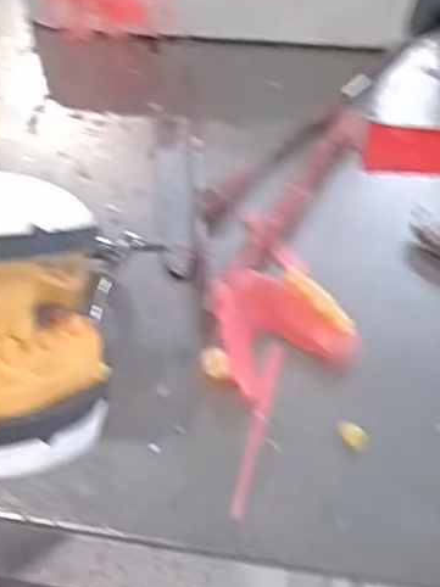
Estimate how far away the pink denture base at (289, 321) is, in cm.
28.9
